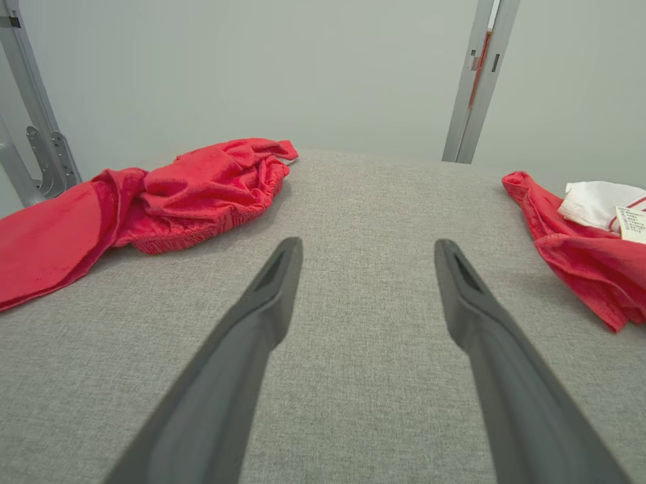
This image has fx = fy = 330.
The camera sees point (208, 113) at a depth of 31.5 inches.
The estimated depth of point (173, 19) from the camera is 27.3 inches.
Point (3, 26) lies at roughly 28.6 inches from the camera.
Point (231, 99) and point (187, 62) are 4.6 inches apart.
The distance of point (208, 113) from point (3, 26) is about 18.4 inches.
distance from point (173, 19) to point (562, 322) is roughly 33.9 inches
